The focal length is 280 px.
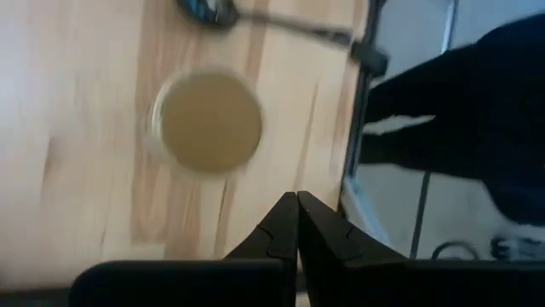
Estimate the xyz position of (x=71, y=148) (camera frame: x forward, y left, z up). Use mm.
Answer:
(200, 149, 5)

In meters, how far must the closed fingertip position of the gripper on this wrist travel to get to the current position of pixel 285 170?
0.182

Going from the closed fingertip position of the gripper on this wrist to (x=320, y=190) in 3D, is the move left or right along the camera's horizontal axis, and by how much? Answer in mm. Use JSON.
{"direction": "right", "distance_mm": 43}

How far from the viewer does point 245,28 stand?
259mm

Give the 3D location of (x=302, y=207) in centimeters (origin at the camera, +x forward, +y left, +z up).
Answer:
(8.9, -0.9, -1.7)

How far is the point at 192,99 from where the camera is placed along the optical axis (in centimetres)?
13.5

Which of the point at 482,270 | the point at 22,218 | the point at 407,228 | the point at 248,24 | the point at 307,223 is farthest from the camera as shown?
the point at 407,228

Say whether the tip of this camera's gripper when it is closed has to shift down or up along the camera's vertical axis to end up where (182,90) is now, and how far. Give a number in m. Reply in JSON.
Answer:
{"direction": "up", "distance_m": 0.050}

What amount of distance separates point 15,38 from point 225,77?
0.156m

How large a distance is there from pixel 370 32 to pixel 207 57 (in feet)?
0.688

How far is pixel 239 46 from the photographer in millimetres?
258

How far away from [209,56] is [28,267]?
20.9cm

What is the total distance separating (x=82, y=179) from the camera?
20.4cm

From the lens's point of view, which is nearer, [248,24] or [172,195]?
[172,195]

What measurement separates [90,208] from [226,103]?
5.84 inches

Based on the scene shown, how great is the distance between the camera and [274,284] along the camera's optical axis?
0.115ft

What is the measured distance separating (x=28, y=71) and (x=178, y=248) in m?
0.171

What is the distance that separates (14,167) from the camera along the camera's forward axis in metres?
0.185

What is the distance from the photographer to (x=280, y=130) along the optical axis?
285 millimetres

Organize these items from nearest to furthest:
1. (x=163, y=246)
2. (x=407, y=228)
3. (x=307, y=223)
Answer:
1. (x=307, y=223)
2. (x=163, y=246)
3. (x=407, y=228)

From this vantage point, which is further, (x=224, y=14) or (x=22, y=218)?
(x=224, y=14)

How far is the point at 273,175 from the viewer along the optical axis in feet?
0.935

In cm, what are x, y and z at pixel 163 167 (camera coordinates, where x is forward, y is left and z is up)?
(23.2, 9.4, -0.9)

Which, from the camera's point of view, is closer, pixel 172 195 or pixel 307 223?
pixel 307 223

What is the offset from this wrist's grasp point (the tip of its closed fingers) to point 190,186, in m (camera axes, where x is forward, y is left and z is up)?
(0.135, 0.084, -0.007)

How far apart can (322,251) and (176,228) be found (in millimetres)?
200

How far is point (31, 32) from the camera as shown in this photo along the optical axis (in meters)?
0.185
